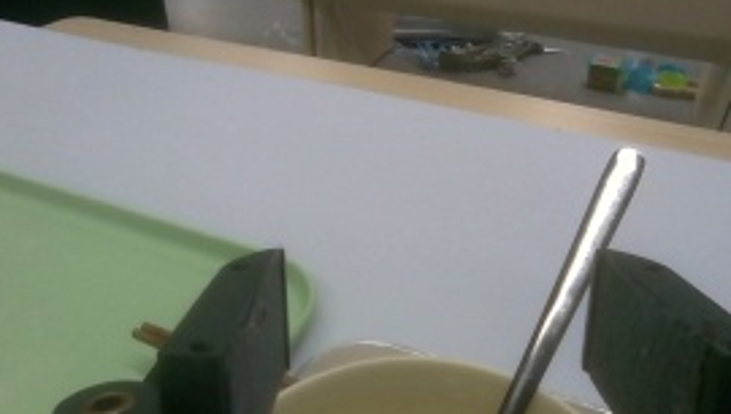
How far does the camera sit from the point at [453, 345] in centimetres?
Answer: 26.3
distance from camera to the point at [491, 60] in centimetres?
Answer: 228.2
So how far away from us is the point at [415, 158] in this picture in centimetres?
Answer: 40.9
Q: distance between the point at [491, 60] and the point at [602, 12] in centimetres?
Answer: 76.7
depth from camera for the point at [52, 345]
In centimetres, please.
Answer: 26.5
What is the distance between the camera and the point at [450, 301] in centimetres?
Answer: 28.7
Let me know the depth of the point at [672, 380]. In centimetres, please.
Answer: 7.4
